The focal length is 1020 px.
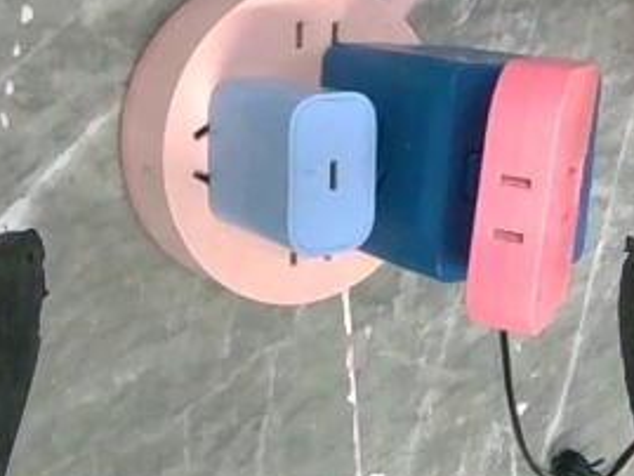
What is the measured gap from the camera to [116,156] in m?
0.306

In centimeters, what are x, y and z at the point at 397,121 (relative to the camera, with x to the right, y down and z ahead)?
(2.2, -3.2, 27.6)

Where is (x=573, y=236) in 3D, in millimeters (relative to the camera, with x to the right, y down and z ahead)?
(75, -1, 296)

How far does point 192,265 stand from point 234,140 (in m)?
0.049

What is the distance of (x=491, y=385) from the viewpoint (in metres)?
0.422

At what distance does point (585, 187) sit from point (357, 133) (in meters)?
0.071

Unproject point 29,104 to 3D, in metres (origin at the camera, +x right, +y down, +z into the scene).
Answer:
(-0.080, -0.038, 0.287)

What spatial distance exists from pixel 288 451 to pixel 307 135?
152 millimetres

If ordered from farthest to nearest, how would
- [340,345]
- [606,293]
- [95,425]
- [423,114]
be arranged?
1. [606,293]
2. [340,345]
3. [95,425]
4. [423,114]

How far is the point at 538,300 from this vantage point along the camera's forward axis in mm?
260

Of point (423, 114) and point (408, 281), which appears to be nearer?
point (423, 114)

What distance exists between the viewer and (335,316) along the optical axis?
1.206ft

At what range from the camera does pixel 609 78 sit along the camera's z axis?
42.2 centimetres

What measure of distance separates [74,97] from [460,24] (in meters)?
0.149

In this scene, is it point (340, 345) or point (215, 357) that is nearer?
point (215, 357)

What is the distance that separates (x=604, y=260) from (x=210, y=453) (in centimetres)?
19.7

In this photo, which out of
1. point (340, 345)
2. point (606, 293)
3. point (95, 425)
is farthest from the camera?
point (606, 293)

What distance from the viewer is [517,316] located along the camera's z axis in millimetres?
260

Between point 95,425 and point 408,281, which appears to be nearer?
point 95,425

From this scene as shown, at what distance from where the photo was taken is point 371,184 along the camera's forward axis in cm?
27.3

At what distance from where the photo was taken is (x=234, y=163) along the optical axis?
0.909 feet

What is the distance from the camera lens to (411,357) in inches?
15.48

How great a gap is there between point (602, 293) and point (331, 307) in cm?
14.8
